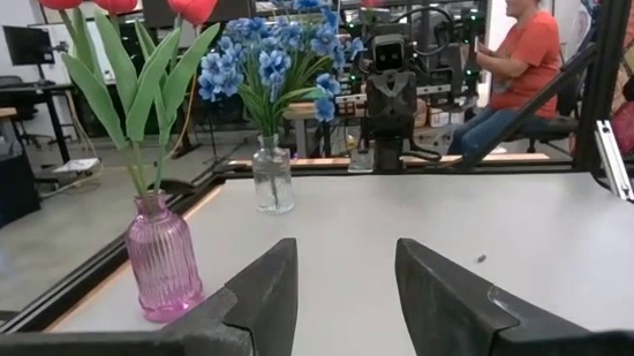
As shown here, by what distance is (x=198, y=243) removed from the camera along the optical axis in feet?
1.752

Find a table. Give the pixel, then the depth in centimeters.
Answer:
[401, 258], 9.9 centimeters

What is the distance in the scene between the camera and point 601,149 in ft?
2.154

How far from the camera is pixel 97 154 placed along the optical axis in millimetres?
4816

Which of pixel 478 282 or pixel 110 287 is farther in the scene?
pixel 110 287

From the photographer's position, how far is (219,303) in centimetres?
6.7

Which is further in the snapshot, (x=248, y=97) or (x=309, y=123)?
(x=309, y=123)

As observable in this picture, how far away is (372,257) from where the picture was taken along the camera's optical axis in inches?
18.41

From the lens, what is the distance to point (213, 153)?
15.021 ft

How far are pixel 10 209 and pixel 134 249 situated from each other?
350.6 centimetres

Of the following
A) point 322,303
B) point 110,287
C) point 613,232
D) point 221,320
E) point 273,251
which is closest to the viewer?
point 221,320

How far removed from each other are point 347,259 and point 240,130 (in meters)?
4.851

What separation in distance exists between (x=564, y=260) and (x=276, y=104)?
41.9 centimetres

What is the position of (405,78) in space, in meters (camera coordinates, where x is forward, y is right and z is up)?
(0.546, 0.127, 0.143)

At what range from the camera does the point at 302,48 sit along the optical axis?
0.534m

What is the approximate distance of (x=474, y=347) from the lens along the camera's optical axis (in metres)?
0.064

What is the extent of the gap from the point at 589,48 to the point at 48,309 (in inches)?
34.17

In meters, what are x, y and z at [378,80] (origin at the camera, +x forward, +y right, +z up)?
(0.559, 0.091, 0.145)
